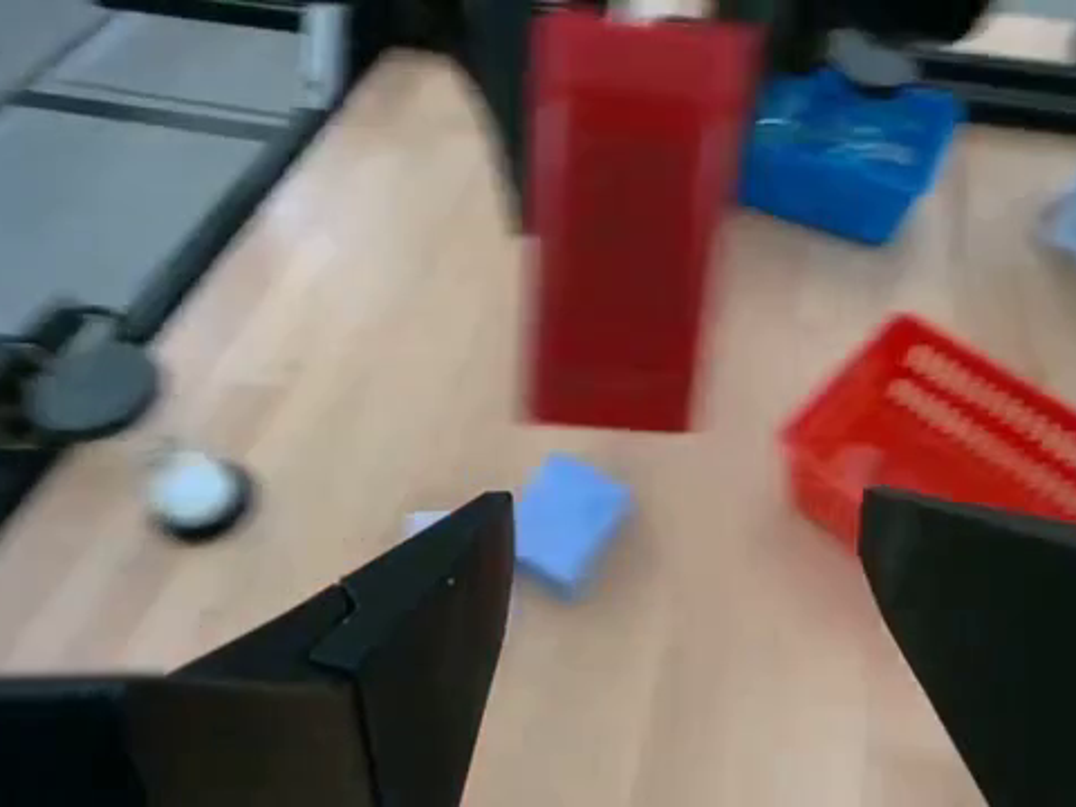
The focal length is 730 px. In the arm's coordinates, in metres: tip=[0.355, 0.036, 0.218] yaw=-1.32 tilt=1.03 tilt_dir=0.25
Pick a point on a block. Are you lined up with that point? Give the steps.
Block: pixel (624, 214)
Going straight down, the gripper lands at: (649, 804)
Gap right in the picture ≈ -0.011 m
Gap up in the picture ≈ 0.026 m
Picture right, in the arm's axes = (cos(yaw), sin(yaw)) = (cos(-1.32), sin(-1.32)) = (0.248, -0.969)
Picture up, in the arm's axes = (-sin(yaw), cos(yaw)) = (0.969, 0.248)
Move = gap right · picture right + gap up · picture up = -0.011 · (0.248, -0.969) + 0.026 · (0.969, 0.248) = (0.022, 0.017) m
Goal = tip + move = (0.355, 0.036) + (0.022, 0.017) = (0.377, 0.053) m
Length of the move = √(0.022² + 0.017²) = 0.028 m
Lined up (within 0.02 m)? 0.028 ≥ 0.02, so no
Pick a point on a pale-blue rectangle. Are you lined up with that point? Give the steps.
Pale-blue rectangle: pixel (574, 521)
Going straight down, the gripper lands at: (649, 804)
Gap right in the picture ≈ -0.033 m
Gap up in the picture ≈ 0.112 m
Picture right, in the arm's axes = (cos(yaw), sin(yaw)) = (cos(-1.32), sin(-1.32)) = (0.248, -0.969)
Picture up, in the arm's axes = (-sin(yaw), cos(yaw)) = (0.969, 0.248)
Move = gap right · picture right + gap up · picture up = -0.033 · (0.248, -0.969) + 0.112 · (0.969, 0.248) = (0.100, 0.060) m
Goal = tip + move = (0.355, 0.036) + (0.100, 0.060) = (0.455, 0.096) m
Length of the move = √(0.100² + 0.060²) = 0.117 m
Lined up (within 0.02 m)? 0.117 ≥ 0.02, so no
